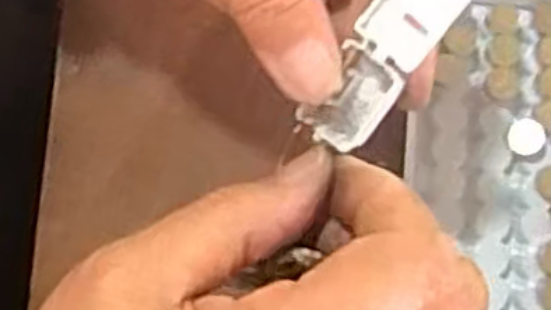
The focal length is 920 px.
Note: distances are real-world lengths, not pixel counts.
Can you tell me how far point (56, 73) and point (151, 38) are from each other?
35mm

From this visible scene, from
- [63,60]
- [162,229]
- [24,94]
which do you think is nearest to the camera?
[162,229]

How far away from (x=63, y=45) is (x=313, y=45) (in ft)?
0.357

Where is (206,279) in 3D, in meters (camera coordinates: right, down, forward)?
(-0.017, 0.030, 0.222)

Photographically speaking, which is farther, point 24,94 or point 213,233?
point 24,94

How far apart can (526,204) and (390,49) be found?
0.356 ft

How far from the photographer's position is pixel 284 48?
241mm

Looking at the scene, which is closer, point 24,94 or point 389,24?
point 389,24

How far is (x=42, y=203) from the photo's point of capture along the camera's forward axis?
0.998ft

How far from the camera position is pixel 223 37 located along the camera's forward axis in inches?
12.47

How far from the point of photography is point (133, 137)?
313 mm

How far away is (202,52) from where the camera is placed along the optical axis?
1.038 ft

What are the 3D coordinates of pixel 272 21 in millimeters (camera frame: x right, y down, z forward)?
(-1, -34, 237)

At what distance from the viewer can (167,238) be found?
226 millimetres

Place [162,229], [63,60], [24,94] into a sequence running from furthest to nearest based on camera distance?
1. [24,94]
2. [63,60]
3. [162,229]

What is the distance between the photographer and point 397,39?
0.797 feet

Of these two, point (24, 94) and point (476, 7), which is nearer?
point (476, 7)

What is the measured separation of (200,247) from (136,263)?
0.053 feet

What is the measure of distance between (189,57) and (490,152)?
10.8 cm

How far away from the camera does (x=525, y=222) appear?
0.326m

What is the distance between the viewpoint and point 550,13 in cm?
33.4

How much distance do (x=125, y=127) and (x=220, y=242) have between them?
3.86 inches

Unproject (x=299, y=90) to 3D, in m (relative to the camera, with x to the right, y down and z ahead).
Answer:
(0.006, -0.017, 0.246)
